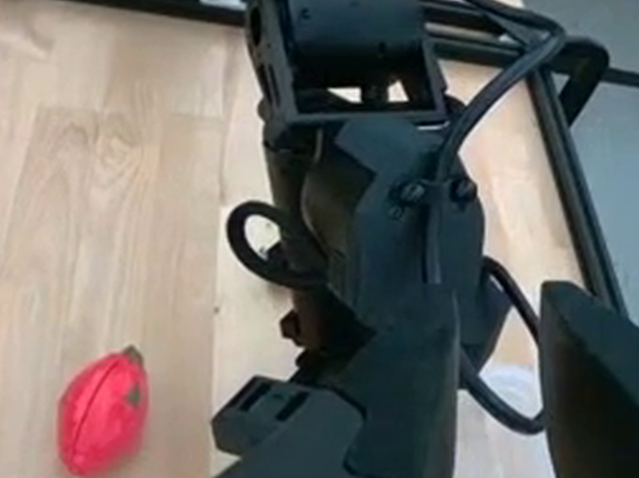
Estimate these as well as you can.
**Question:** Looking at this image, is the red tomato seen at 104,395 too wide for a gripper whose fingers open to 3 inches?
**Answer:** nope

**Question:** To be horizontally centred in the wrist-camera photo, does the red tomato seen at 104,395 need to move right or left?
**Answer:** right

